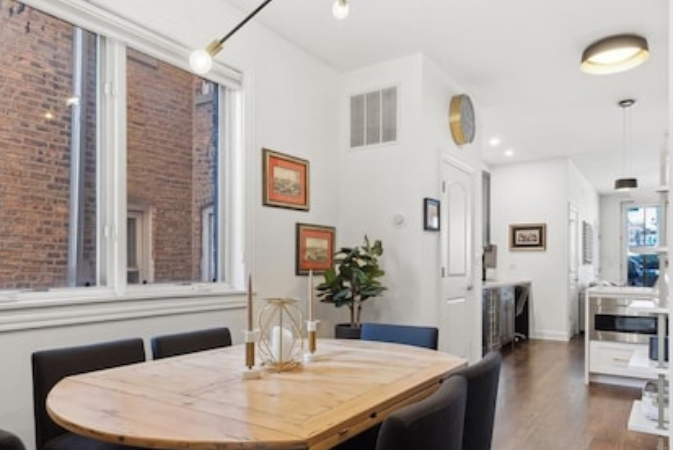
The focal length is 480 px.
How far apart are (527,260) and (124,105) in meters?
6.43

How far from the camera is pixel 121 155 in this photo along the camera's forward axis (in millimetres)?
2676

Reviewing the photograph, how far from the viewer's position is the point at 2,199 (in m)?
2.26

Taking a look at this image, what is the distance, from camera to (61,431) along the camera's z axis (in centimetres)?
185

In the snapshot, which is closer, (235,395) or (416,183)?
(235,395)

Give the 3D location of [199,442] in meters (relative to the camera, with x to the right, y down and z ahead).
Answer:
(-0.30, 0.49, 1.04)

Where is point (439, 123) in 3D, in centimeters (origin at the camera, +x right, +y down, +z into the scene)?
(88, -86, 415)

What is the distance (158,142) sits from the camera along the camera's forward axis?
2.98 m

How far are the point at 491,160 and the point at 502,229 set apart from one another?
112 centimetres

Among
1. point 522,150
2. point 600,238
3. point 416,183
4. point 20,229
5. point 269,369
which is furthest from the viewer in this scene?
point 600,238

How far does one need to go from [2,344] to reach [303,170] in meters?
2.33

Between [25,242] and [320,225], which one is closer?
[25,242]

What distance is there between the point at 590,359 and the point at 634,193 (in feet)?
22.3

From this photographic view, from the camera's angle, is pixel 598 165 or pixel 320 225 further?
pixel 598 165

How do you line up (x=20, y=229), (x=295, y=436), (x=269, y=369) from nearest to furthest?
1. (x=295, y=436)
2. (x=269, y=369)
3. (x=20, y=229)

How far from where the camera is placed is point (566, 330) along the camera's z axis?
7.06 meters

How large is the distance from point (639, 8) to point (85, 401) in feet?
12.5

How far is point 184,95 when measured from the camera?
10.4 feet

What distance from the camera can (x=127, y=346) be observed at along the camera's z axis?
81.9 inches

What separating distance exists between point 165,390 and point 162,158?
185 cm

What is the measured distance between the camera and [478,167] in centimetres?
493

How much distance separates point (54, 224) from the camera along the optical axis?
96.7 inches

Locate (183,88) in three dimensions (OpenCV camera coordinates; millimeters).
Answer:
(-980, -862, 3160)
